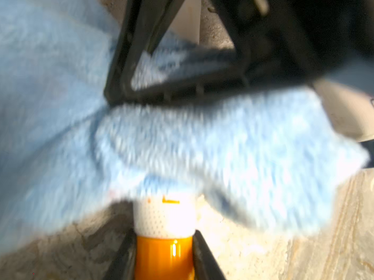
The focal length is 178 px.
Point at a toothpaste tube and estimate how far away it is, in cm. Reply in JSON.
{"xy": [165, 218], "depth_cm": 8.2}
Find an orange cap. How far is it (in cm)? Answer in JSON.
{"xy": [165, 264], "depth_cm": 7.7}
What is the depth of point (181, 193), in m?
0.084
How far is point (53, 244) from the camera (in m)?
0.093
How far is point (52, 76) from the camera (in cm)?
7.6
